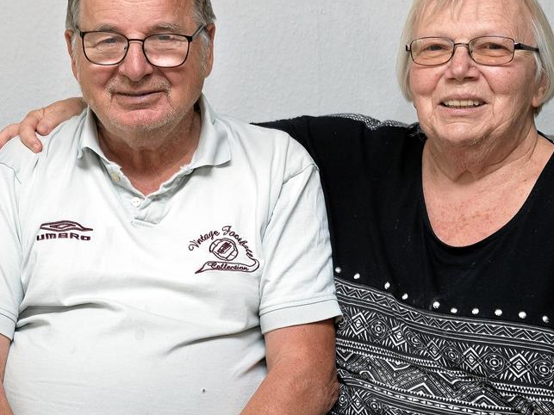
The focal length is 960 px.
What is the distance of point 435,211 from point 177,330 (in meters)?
0.50

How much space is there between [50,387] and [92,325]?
0.13 metres

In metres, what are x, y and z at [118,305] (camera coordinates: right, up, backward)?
(-0.27, -0.17, -1.63)

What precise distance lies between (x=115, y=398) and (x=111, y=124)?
1.54 ft

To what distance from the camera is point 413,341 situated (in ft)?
5.37

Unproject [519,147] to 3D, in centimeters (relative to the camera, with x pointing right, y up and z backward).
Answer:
(42, 10, -167)

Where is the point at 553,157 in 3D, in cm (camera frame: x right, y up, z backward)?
(47, 8, -164)

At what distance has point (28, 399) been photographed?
5.37ft

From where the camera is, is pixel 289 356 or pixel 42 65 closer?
pixel 289 356

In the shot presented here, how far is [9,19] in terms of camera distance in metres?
2.24

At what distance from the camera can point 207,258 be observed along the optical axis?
1.65 metres

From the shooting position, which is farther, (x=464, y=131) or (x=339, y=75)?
(x=339, y=75)

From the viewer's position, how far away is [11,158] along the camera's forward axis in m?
1.75

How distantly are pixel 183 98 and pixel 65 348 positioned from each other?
1.56 ft

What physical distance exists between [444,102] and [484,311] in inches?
14.3

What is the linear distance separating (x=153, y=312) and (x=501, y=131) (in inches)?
26.1

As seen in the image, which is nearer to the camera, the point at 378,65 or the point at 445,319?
the point at 445,319

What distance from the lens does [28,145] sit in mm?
1769

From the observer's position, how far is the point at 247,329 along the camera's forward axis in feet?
5.53

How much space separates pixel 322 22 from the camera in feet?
7.62

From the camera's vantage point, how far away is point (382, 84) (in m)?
2.37
